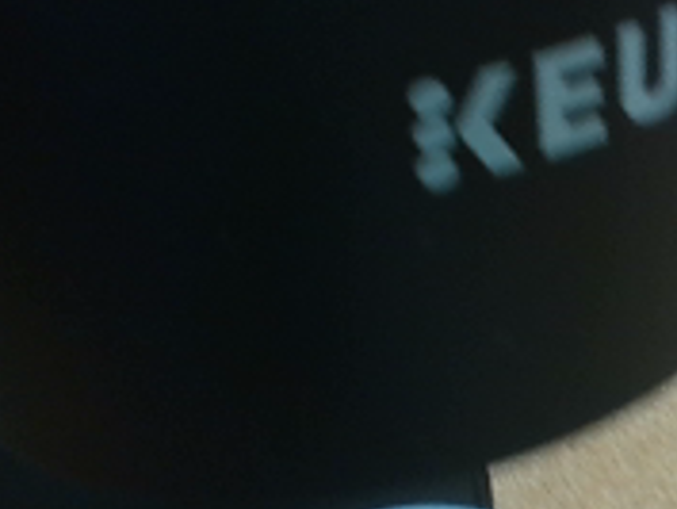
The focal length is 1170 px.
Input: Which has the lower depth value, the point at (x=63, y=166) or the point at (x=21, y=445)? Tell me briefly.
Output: The point at (x=63, y=166) is in front.
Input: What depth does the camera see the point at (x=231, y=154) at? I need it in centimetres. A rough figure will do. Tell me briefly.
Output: The camera is 10cm from the point at (x=231, y=154).
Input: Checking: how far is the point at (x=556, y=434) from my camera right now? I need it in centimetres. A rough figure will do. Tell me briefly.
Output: 12cm or so.
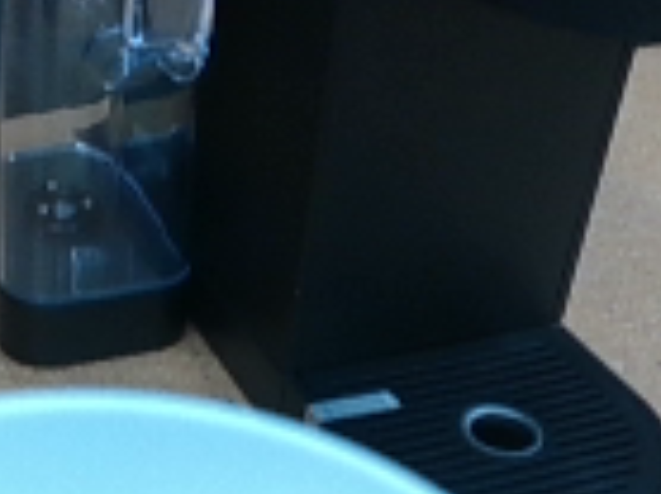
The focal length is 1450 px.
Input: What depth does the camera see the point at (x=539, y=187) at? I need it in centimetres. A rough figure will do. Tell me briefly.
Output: The camera is 52cm from the point at (x=539, y=187).
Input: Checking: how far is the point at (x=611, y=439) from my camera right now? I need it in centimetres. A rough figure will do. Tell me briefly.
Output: 51cm or so.
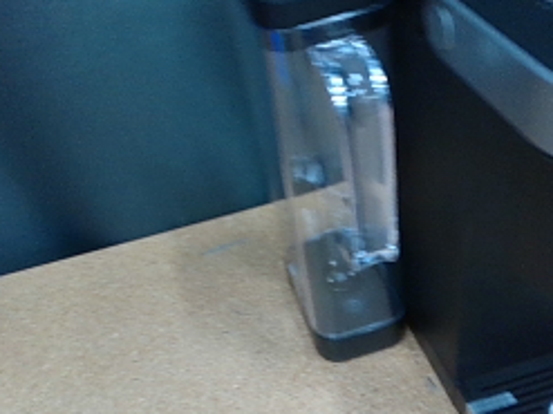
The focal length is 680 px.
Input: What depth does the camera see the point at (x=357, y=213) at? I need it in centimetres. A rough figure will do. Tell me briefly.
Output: The camera is 40cm from the point at (x=357, y=213).
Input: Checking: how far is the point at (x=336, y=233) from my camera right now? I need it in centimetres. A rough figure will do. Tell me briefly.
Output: 45cm or so.
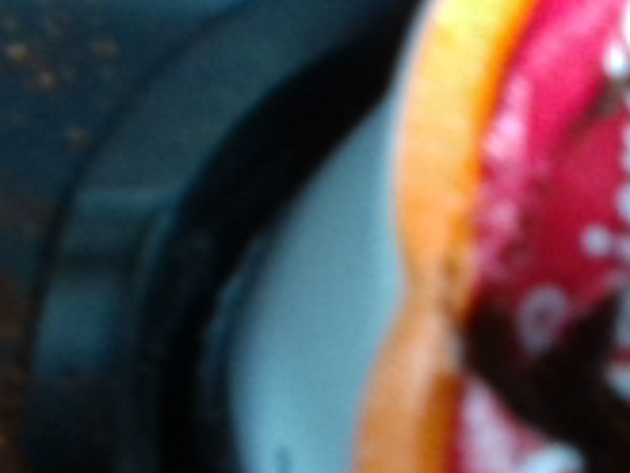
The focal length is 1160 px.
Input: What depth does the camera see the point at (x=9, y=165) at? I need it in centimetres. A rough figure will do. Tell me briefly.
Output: The camera is 7cm from the point at (x=9, y=165).
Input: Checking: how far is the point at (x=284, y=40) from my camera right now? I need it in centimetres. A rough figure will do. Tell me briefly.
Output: 7cm or so.
